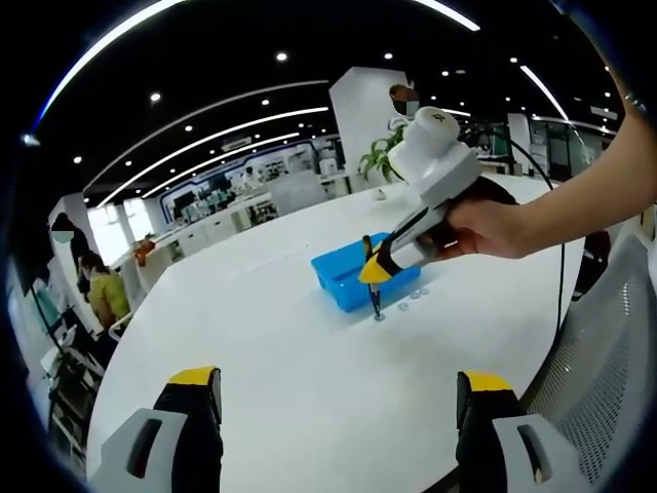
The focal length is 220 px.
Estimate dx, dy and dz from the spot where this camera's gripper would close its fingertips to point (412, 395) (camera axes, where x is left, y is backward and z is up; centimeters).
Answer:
(-6.9, -6.6, -7.2)

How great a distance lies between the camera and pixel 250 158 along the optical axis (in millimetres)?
4407

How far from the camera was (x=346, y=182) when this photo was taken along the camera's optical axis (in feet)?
11.857

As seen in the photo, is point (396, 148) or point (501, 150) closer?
point (396, 148)

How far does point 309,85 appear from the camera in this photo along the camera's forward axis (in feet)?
9.505

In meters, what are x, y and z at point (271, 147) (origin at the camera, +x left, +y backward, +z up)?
(1.664, -4.457, 2.862)

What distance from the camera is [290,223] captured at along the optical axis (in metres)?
0.906

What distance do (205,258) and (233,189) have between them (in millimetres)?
4598

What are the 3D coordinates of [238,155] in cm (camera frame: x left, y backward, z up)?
(244.9, -428.9, 265.7)

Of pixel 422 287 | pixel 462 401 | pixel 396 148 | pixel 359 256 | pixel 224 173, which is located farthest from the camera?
pixel 224 173

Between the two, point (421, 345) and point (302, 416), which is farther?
point (421, 345)

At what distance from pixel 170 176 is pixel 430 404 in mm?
6217

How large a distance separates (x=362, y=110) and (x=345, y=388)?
3.388 metres

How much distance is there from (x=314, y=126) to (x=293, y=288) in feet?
17.111

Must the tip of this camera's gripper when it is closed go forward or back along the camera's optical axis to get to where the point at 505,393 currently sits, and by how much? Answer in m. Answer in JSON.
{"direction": "back", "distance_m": 0.055}

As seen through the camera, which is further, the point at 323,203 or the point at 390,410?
the point at 323,203

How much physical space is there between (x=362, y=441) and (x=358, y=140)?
3.503m

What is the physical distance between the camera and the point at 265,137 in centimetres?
428.4

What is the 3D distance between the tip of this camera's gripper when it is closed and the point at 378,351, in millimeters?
144

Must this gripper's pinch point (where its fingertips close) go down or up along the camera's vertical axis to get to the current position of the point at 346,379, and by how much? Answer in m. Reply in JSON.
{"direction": "down", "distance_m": 0.069}

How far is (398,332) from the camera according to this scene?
0.264 m

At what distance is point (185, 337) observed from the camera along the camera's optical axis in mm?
340

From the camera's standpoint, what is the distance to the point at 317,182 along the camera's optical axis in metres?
1.742

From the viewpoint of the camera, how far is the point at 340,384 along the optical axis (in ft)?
0.706

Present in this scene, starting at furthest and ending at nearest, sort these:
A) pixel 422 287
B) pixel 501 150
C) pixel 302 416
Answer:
pixel 501 150
pixel 422 287
pixel 302 416

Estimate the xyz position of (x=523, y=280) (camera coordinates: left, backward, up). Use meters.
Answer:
(-0.309, -0.269, -0.025)

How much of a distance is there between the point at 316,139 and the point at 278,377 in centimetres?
538.7
